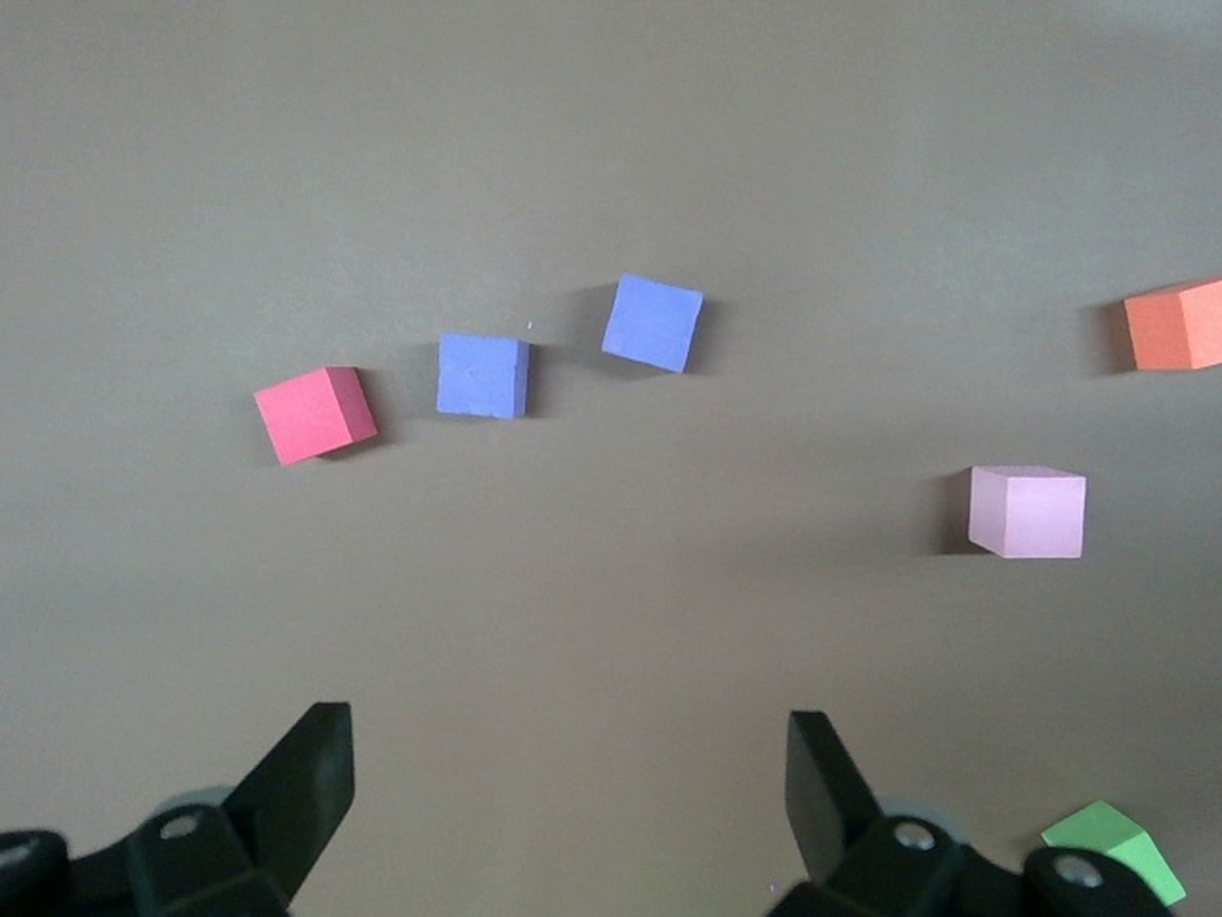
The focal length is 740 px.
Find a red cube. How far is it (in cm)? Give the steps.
Position in the image: (316, 415)
Edges: (268, 431), (365, 395)
Size in the image = √((365 − 268)² + (431 − 395)²) = 103 px
Physical size ≈ 7.8 cm
Depth = focal length × physical size / size in the image = 740 × 7.8 / 103 = 56.0 cm
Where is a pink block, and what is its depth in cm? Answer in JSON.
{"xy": [1030, 514], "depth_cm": 55.1}
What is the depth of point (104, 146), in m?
0.590
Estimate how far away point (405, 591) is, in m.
0.633
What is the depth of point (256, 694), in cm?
64.6
